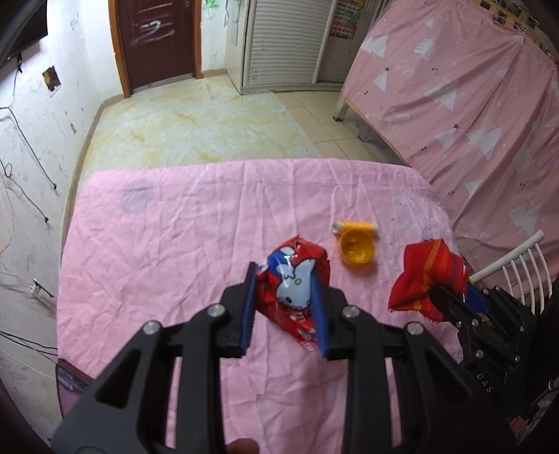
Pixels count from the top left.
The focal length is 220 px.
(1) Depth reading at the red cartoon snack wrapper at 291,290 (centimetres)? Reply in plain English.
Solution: It's roughly 10.4cm from the lens.
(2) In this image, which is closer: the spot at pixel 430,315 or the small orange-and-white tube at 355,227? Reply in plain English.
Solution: Looks like the spot at pixel 430,315.
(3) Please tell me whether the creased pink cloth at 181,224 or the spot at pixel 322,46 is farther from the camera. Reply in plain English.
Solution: Probably the spot at pixel 322,46.
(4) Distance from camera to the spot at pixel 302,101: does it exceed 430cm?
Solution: no
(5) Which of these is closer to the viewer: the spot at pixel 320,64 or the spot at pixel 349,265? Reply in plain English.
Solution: The spot at pixel 349,265 is the nearer one.
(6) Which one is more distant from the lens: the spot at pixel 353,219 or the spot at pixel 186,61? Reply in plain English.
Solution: Looks like the spot at pixel 186,61.
